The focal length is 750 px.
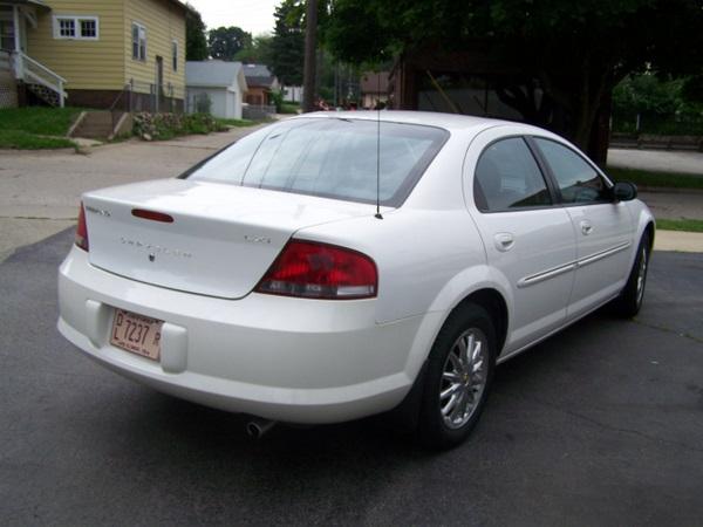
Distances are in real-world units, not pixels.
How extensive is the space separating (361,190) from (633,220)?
292cm

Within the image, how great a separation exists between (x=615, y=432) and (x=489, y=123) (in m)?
1.81

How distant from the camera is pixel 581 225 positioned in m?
4.66

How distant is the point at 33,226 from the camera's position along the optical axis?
8.78 metres

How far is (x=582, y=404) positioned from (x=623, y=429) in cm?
34

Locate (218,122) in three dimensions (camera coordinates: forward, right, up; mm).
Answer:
(33062, -5869, 6231)

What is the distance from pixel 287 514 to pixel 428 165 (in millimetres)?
1724

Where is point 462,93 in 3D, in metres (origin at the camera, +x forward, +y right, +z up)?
(22.11, 3.27, 5.03)

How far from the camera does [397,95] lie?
2591 centimetres

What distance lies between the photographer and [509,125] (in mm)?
4371

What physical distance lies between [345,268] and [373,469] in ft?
3.40

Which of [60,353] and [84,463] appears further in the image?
[60,353]

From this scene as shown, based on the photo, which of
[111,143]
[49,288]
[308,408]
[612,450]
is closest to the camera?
[308,408]

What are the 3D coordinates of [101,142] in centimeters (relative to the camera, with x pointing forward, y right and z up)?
(2012, -672, 326)

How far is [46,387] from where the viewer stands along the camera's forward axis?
13.7ft

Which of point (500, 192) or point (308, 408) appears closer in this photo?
point (308, 408)

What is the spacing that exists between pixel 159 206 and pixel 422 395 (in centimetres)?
141

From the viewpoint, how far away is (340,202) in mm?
3412

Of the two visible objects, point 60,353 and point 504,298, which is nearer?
point 504,298

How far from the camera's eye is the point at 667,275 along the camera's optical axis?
7883 millimetres

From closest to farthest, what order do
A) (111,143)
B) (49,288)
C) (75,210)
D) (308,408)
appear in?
(308,408), (49,288), (75,210), (111,143)

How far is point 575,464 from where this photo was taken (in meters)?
3.54

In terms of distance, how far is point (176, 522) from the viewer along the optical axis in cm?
290
